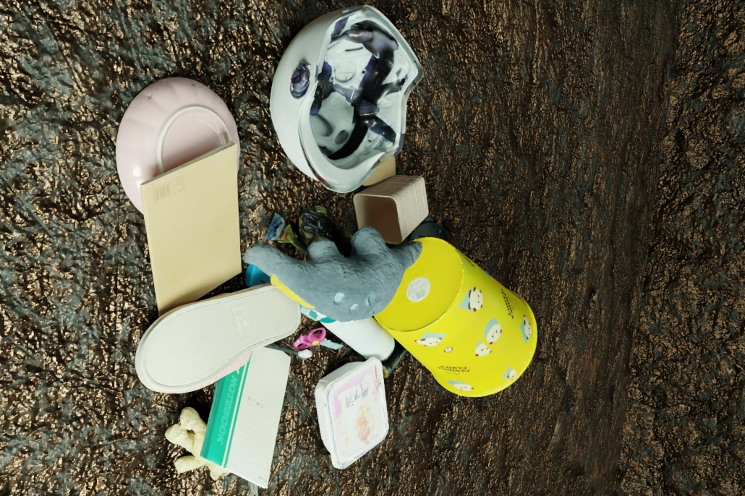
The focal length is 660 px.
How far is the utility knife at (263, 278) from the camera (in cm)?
105.2
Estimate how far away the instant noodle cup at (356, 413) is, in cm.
117.3
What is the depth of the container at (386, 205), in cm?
117.5
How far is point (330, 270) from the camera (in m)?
0.969
